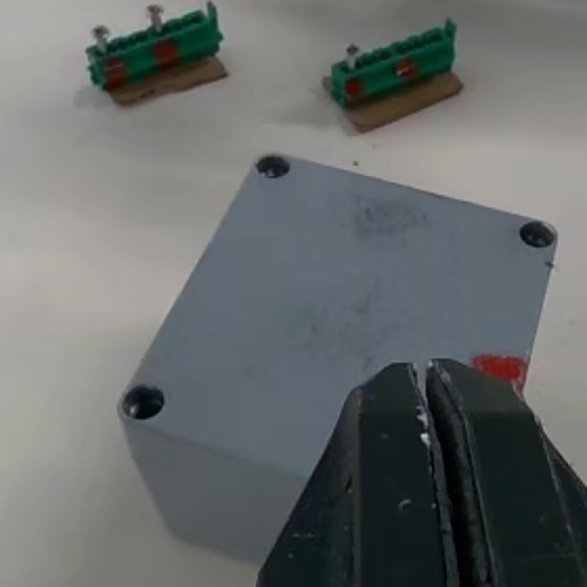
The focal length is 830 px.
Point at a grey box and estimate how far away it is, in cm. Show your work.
Pixel: (334, 273)
Opposite edges: (227, 550), (431, 193)
Size in the image = sqrt((431 - 227)**2 + (550 - 193)**2) = 411 px
Real size ~ 9.4 cm
Distance from the camera = focal length * real size / size in the image = 830 * 9.4 / 411 = 19.0 cm
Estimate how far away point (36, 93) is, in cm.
29.3
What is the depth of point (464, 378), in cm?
8.5
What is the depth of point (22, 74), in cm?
29.9
